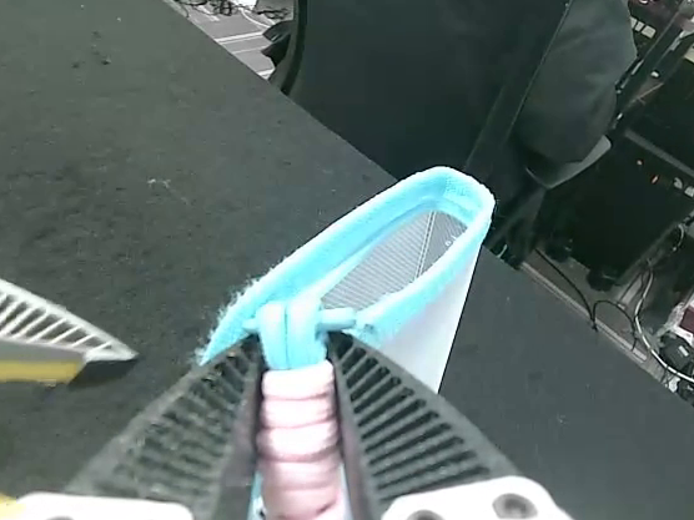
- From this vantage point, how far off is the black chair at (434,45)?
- 0.685m.
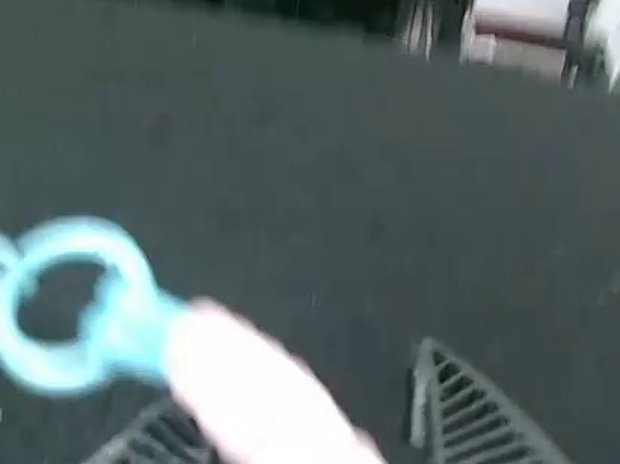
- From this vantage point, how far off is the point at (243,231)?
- 0.314m.
